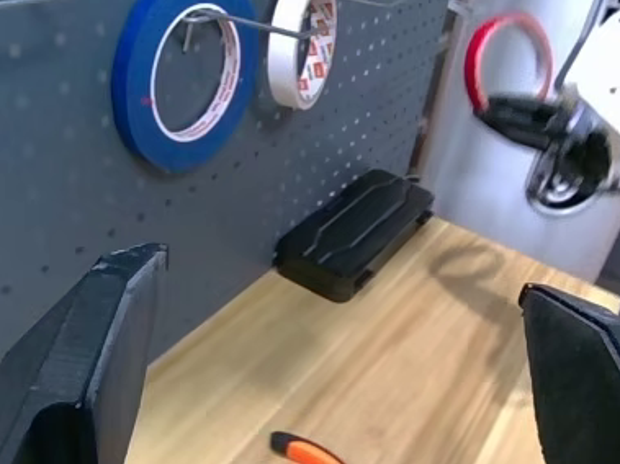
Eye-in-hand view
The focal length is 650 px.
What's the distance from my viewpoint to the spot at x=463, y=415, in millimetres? about 465 mm
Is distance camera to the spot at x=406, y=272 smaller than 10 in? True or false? false
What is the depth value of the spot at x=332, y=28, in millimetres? about 484 mm
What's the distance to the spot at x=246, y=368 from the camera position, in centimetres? about 49.7 cm
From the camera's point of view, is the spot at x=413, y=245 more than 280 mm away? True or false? true
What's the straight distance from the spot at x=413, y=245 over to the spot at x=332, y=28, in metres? about 0.247 m
